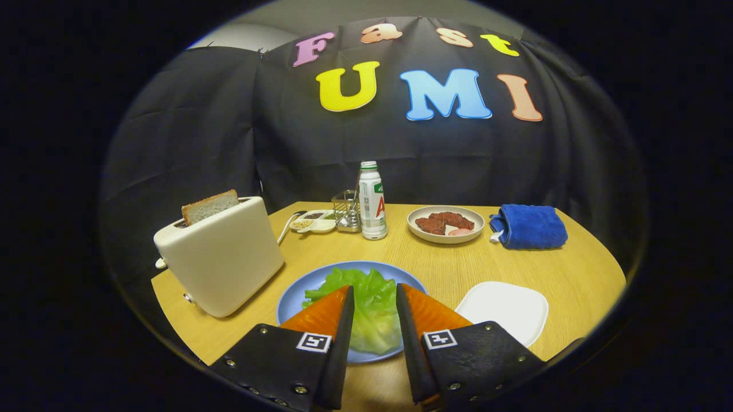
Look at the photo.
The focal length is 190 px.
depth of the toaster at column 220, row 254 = 7.7 in.
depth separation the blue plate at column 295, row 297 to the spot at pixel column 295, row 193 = 26.6 in.
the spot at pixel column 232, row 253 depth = 8.6 in.
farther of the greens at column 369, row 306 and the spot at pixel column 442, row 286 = The spot at pixel column 442, row 286.
